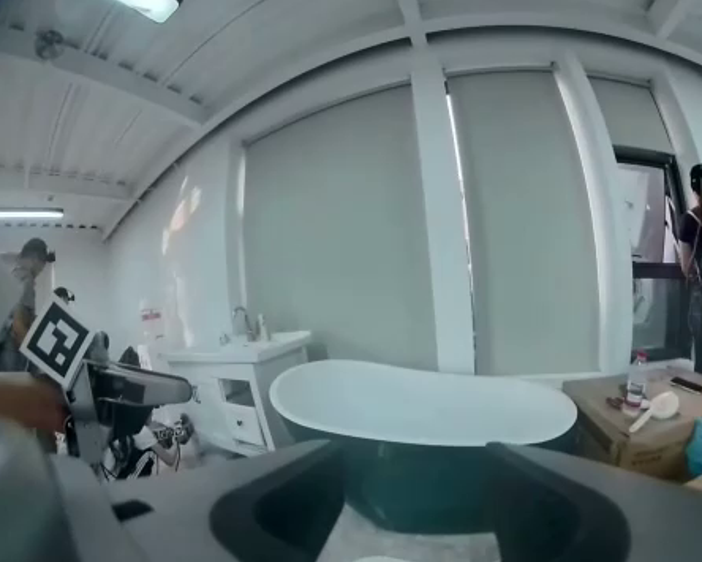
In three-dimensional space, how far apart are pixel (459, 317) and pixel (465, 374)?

approximately 326 mm

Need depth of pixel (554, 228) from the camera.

approximately 1095 mm

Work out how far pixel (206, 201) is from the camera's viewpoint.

approximately 2166 mm

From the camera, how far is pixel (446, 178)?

approximately 1287 mm

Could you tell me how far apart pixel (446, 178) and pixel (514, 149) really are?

approximately 518 mm

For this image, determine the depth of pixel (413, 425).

approximately 1080 mm

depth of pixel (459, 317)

approximately 1185 mm

